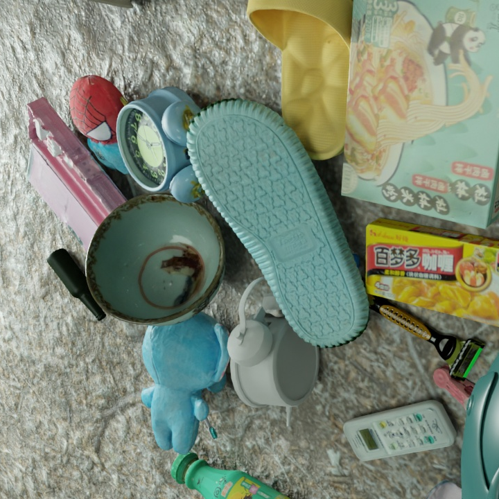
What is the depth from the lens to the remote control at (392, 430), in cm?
68.9
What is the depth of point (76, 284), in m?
0.933
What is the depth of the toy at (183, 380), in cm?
80.4
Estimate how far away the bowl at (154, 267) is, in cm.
75.5
